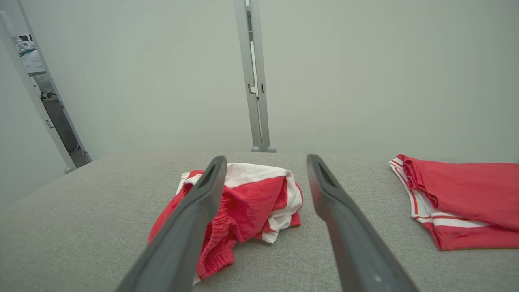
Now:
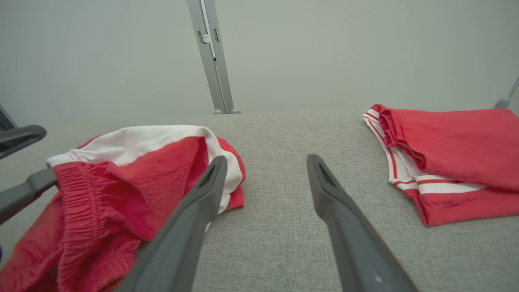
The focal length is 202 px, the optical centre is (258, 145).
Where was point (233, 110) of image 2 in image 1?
[269, 148]
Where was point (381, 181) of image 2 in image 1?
[405, 216]
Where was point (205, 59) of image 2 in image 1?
[250, 105]
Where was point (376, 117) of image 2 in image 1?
[400, 164]
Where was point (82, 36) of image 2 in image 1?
[154, 82]
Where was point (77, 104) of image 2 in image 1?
[137, 134]
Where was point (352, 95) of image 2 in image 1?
[379, 141]
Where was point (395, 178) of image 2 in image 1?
[415, 214]
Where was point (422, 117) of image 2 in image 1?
[439, 167]
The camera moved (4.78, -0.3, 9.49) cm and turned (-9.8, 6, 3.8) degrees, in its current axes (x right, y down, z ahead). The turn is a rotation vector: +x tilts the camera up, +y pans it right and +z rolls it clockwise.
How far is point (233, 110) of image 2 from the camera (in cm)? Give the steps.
In image 1: (269, 148)
Lens distortion: small
With the camera's turn undone = (269, 148) rotated by (9.8, -6, -3.8) degrees = (247, 113)
Disparity in x = 247 - 233 = 14 px
Pixels from centre = 247 - 258 = -11 px
Depth = (focal length * move right - pixels from centre * move ahead) / disparity = (202 * 4.78 - (-11) * 9.49) / 14 = (965.56 - (-104.39)) / 14 = 1069.95 / 14 = 76.4 cm
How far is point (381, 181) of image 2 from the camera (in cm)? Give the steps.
In image 1: (405, 216)
Lens distortion: small
With the camera's turn undone = (405, 216) rotated by (9.8, -6, -3.8) degrees = (373, 168)
Disparity in y = 168 - 181 = -13 px
Pixels from centre = 168 - 145 = 23 px
Depth = (focal length * move down - pixels from centre * move ahead) / disparity = (202 * (-0.3) - 23 * 9.49) / (-13) = (-60.6 - 218.27) / (-13) = -278.87 / (-13) = 21.5 cm
